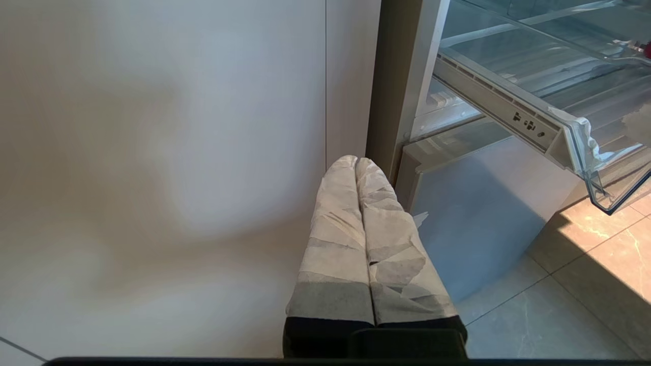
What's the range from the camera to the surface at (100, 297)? 42.8 cm
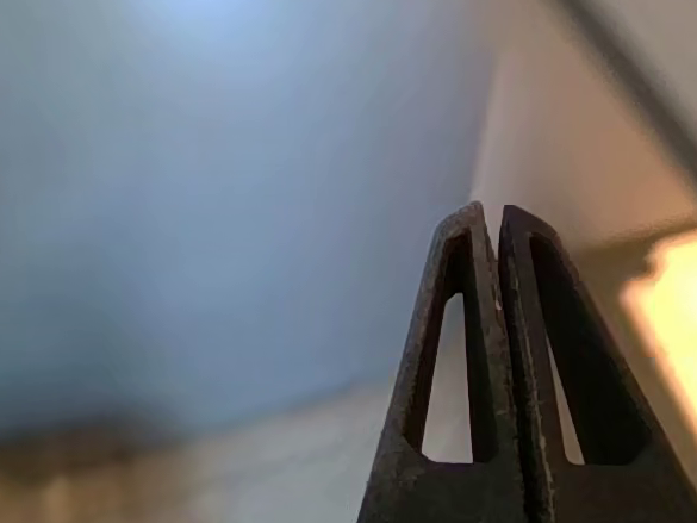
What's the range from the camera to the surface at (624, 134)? 91.4 cm
